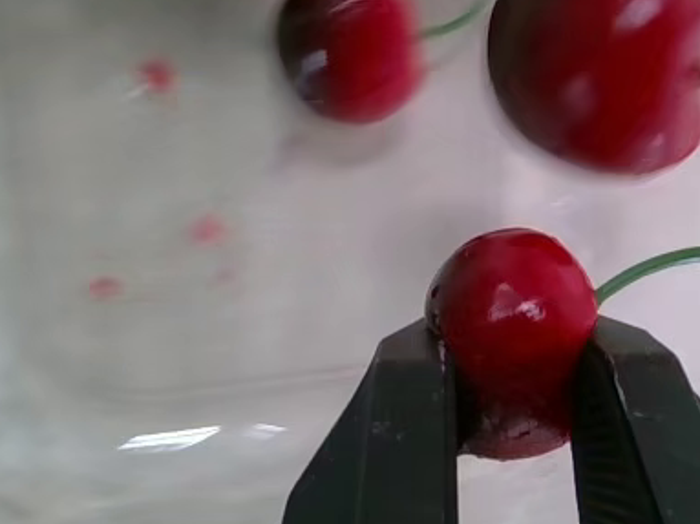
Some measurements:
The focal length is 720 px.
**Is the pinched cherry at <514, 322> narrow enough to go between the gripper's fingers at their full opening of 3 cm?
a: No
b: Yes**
b: Yes

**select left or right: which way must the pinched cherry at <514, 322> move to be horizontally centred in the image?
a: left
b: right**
a: left

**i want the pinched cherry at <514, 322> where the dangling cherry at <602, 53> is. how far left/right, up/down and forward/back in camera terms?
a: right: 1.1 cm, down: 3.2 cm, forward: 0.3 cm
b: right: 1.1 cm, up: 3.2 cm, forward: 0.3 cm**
b: right: 1.1 cm, up: 3.2 cm, forward: 0.3 cm

